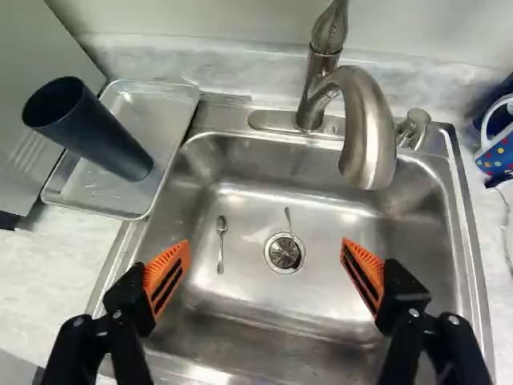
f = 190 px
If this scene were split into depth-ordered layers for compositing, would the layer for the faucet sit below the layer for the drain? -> no
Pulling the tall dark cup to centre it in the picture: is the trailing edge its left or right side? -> left
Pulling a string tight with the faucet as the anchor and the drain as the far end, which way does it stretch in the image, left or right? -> left
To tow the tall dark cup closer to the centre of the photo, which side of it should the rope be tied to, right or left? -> right
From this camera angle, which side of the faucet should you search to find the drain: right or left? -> left
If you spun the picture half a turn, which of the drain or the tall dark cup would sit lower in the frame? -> the tall dark cup
